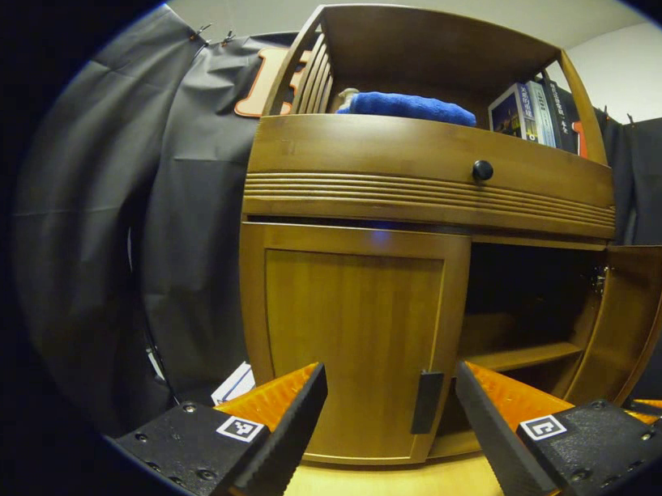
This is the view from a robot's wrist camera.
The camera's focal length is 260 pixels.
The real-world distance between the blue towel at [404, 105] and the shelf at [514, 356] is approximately 460 mm.
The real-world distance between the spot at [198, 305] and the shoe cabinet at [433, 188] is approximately 636 mm.
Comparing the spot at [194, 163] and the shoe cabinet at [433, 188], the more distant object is the spot at [194, 163].
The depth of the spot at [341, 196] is 274 mm.
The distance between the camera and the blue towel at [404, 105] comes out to 285 mm.
